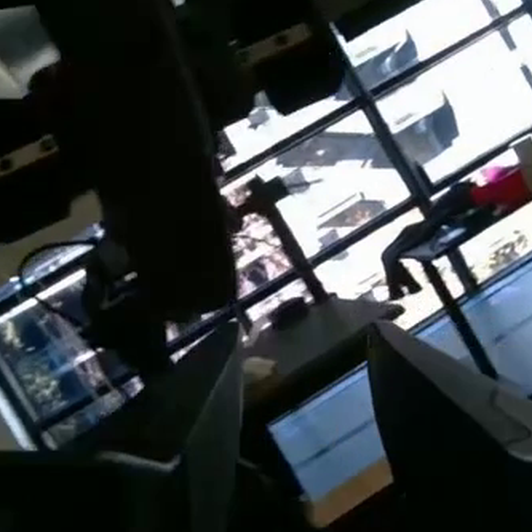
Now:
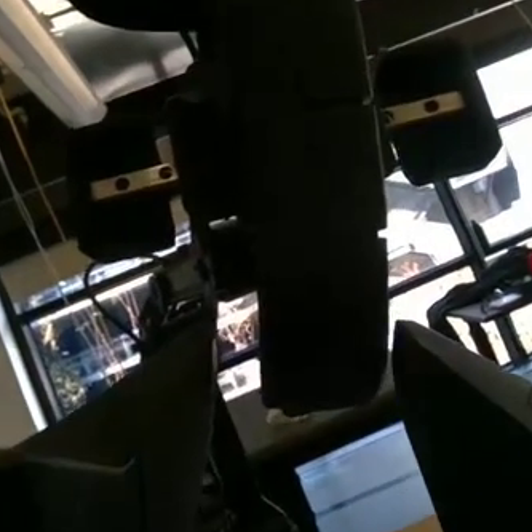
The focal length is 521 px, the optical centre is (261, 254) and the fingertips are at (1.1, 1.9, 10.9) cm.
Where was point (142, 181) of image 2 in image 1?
[25, 158]
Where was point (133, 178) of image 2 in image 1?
[15, 156]
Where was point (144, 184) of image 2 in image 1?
[28, 161]
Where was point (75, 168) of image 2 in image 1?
out of view
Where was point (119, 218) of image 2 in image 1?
[10, 197]
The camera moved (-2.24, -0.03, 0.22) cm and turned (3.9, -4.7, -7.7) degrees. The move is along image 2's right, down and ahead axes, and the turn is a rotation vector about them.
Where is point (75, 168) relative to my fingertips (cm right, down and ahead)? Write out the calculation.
In image 1: out of view, so can't triangulate
Estimated depth ≈ 22.7 cm
Right of the camera = (x − centre x) × depth ÷ focal length = (75 − 261) × 22.7 ÷ 521 = -8.1 cm
Down from the camera = (y − centre y) × depth ÷ focal length = (168 − 254) × 22.7 ÷ 521 = -3.7 cm
Offset = (right, down, depth) − fingertips = (-8.1, -3.7, 22.7) − (1.1, 1.9, 10.9) = (-9.2, -5.6, 11.8) cm
Would the fingertips close on that exact spot? no
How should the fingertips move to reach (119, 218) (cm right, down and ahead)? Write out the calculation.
In image 1: (10, 197)
Lens distortion: small
With the camera's turn undone = (10, 197) rotated by (-3.9, 4.7, 7.7) degrees = (69, 205)
Disparity in x = 69 − 119 = -50 px
Pixels from centre = 69 − 261 = -192 px
Depth = (focal length × move right − pixels from centre × move ahead) ÷ disparity = (521 × (-2.24) − (-192) × 0.22) ÷ (-50) = (-1167.04 − (-42.24)) ÷ (-50) = -1124.8 ÷ (-50) = 22.5 cm
Right of the camera = (x − centre x) × depth ÷ focal length = (119 − 261) × 22.5 ÷ 521 = -6.1 cm
Down from the camera = (y − centre y) × depth ÷ focal length = (218 − 254) × 22.5 ÷ 521 = -1.6 cm
Offset = (right, down, depth) − fingertips = (-6.1, -1.6, 22.5) − (1.1, 1.9, 10.9) = (-7.2, -3.5, 11.6) cm
Would the fingertips close on that exact spot? no
